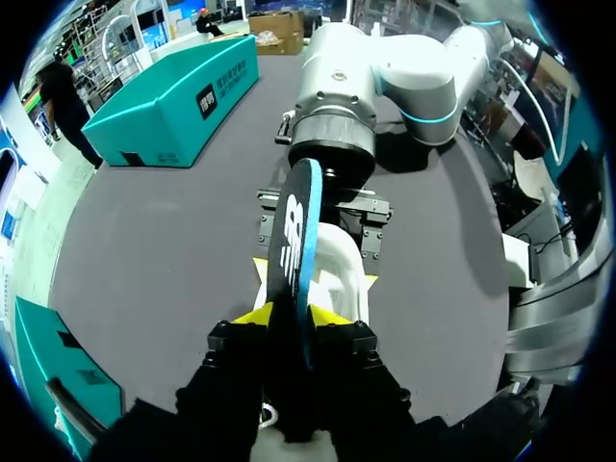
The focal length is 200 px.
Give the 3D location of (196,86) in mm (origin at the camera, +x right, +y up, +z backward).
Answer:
(-170, 236, -239)

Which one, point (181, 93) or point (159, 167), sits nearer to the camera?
point (181, 93)

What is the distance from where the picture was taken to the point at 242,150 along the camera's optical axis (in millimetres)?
320

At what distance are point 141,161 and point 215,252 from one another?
269 millimetres

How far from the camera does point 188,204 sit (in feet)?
0.899

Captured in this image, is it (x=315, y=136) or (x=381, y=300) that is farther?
(x=381, y=300)

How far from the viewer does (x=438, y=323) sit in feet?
0.671

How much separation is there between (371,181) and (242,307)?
0.253 m

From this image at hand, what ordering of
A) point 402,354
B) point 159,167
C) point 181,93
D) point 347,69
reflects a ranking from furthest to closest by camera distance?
point 159,167 → point 181,93 → point 402,354 → point 347,69

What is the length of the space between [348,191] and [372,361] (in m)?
0.147

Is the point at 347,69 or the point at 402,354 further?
the point at 402,354

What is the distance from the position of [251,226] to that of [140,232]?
0.194m

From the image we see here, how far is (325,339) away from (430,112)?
276 mm

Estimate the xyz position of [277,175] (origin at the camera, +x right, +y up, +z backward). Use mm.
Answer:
(-35, 82, -296)

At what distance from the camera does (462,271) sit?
0.767ft

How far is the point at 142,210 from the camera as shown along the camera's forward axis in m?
0.269

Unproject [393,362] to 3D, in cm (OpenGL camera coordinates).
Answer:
(11.0, -15.8, -18.8)

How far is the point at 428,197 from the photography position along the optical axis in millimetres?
288

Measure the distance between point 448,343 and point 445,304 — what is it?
0.057 meters

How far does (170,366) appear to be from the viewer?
177mm

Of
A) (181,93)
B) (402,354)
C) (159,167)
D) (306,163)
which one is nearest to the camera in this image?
(306,163)

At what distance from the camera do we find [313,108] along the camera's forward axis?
0.184 metres

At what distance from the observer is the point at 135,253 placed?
9.36 inches
